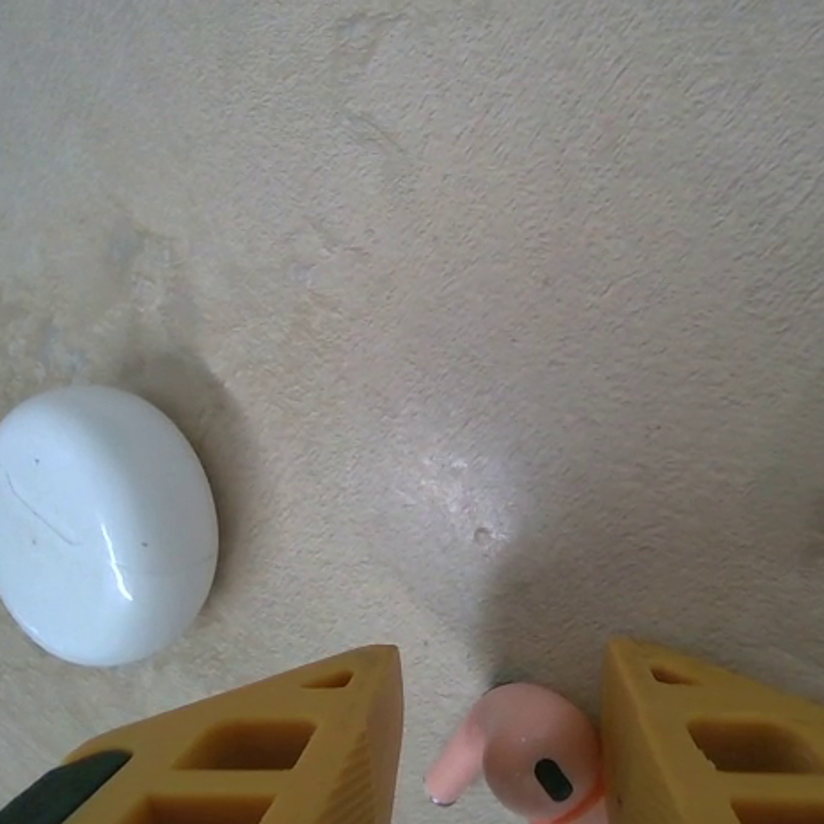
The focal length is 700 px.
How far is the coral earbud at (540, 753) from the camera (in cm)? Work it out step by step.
True size ≈ 1.6 cm
Endpoints: (515, 815), (564, 696)
Size in the image = √((564 - 515)² + (815 - 696)²) = 129 px
Depth = focal length × true size / size in the image = 700 × 1.6 / 129 = 8.7 cm
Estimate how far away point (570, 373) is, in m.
0.092
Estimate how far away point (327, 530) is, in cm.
11.5
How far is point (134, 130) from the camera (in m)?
0.124
